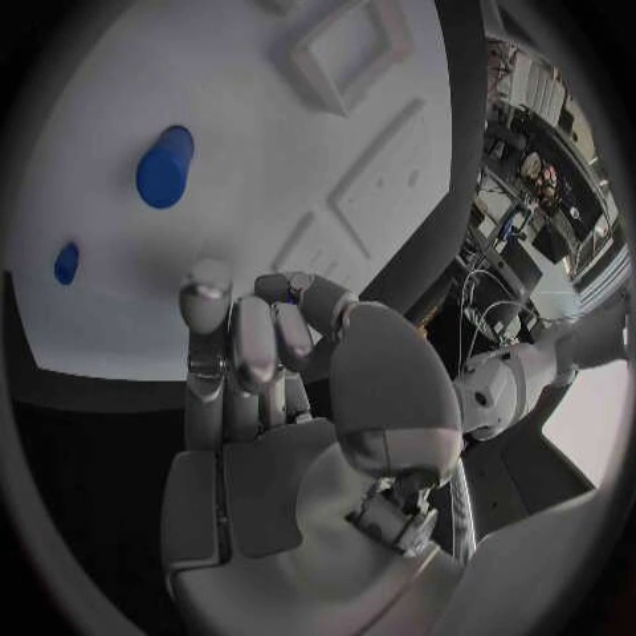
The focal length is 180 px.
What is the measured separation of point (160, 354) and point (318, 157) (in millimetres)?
200

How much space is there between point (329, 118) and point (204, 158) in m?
0.08

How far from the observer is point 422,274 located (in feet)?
1.32

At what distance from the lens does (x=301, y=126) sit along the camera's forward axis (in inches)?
3.20

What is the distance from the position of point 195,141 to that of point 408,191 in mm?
194

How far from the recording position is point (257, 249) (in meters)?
0.13

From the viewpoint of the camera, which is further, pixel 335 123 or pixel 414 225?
pixel 414 225

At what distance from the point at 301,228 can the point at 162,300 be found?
11.8cm

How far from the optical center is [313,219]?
0.427ft

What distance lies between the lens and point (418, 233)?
245 millimetres

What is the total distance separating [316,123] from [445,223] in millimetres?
332

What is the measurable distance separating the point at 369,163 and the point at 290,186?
6.3cm

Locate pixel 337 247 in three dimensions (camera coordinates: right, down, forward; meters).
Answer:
(0.023, -0.055, 0.168)

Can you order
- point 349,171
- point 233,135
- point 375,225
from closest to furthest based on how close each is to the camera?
1. point 233,135
2. point 349,171
3. point 375,225

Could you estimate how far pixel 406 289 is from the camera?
1.337 ft

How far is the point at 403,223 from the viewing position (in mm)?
199

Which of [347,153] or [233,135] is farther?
[347,153]

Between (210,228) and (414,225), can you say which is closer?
(210,228)

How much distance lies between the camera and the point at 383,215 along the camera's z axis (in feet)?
0.55

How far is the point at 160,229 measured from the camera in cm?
7.5

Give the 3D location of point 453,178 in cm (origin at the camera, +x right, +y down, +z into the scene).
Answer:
(21.5, -17.1, 19.0)

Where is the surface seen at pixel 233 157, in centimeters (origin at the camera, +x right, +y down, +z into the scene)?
(-4.3, -7.0, 7.6)

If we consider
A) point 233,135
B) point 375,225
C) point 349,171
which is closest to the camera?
point 233,135
